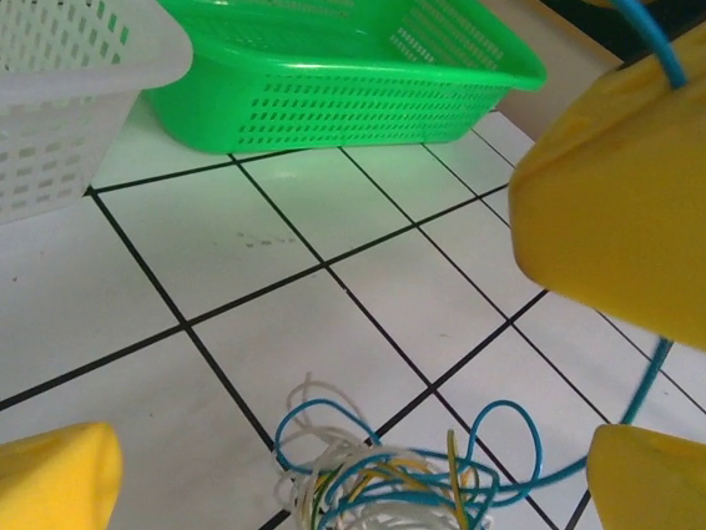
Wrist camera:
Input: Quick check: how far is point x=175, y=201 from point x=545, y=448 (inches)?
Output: around 10.4 inches
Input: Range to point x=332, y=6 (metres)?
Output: around 0.540 metres
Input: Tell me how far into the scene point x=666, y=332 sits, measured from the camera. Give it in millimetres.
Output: around 63 millimetres
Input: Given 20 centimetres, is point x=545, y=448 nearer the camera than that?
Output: no
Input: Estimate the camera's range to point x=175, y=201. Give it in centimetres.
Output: around 29.6 centimetres
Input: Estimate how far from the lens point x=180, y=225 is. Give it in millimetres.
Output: around 285 millimetres
